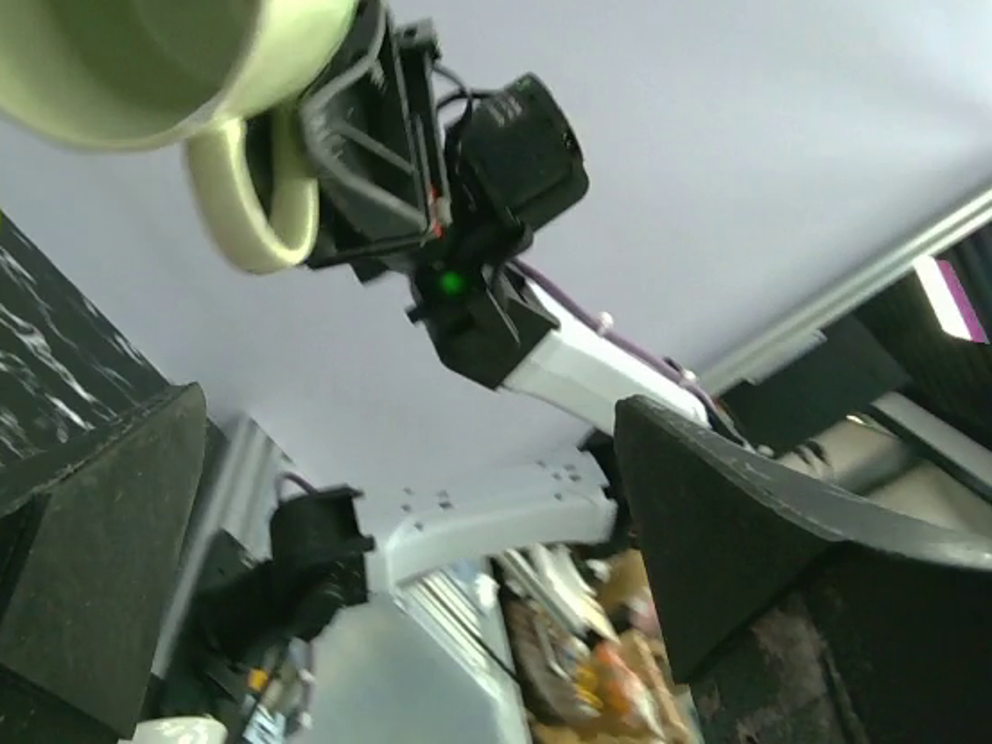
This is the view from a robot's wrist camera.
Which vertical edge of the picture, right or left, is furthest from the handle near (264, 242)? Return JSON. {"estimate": "right"}
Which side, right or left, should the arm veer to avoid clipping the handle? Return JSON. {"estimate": "right"}
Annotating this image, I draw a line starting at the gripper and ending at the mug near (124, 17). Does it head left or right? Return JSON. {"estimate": "left"}
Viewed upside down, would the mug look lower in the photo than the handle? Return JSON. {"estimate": "yes"}
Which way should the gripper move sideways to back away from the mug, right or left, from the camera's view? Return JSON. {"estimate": "right"}
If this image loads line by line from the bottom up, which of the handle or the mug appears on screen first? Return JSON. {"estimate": "the handle"}
